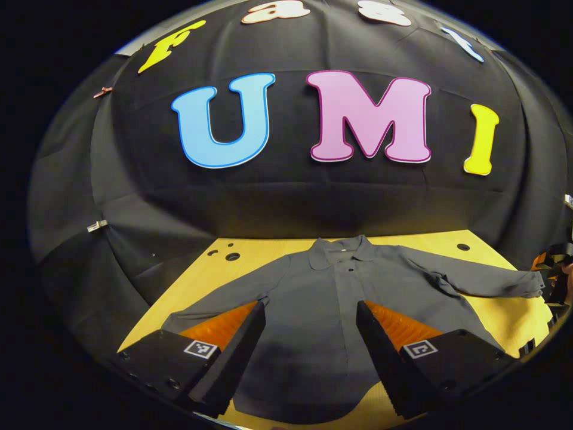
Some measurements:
### 1 m: is pixel (288, 160) farther than that from the camera? (Y/N)
N.

### What's the distance between pixel (200, 177) and pixel (288, 160)? Give it in m.
My estimate is 0.303 m.

### How far does pixel (259, 168) lie from the point of view of this shot? Give it in m.
0.542 m.

### Could you estimate how far pixel (203, 224) is from the camera? Give it in m.
It's roughly 0.717 m from the lens.

### Determine the distance from pixel (203, 224) to pixel (172, 194). Give it in m.
Roughly 0.189 m.

### How far into the scene is pixel (472, 218), counting from the camera? Give it in m.
Its depth is about 0.493 m.

